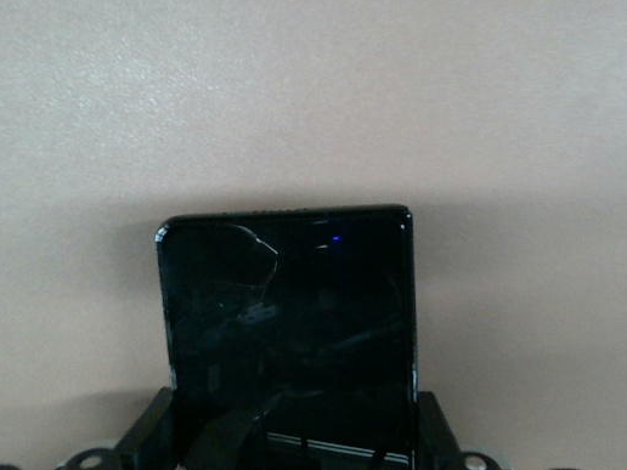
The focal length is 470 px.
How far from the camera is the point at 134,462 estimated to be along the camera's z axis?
0.392ft

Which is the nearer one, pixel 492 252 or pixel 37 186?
pixel 37 186

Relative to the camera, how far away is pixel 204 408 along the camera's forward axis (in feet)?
0.44

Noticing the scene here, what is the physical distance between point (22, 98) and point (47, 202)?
0.102 feet

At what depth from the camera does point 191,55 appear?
5.69 inches

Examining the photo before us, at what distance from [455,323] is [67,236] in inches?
5.29

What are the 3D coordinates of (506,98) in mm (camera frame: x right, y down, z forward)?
(67, -47, 161)

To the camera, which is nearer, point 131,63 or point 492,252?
point 131,63

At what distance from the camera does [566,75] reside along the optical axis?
0.16 m

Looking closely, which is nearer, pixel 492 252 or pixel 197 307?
pixel 197 307

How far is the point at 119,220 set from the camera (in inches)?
5.88

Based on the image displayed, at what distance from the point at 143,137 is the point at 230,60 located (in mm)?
36

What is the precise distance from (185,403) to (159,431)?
0.41 inches

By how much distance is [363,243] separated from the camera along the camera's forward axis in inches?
4.90

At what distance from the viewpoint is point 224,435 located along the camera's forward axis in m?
0.14

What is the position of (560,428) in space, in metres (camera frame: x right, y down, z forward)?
(0.099, 0.077, 0.185)

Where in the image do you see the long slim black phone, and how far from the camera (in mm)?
[288, 323], 129 mm

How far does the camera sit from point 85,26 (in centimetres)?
13.9
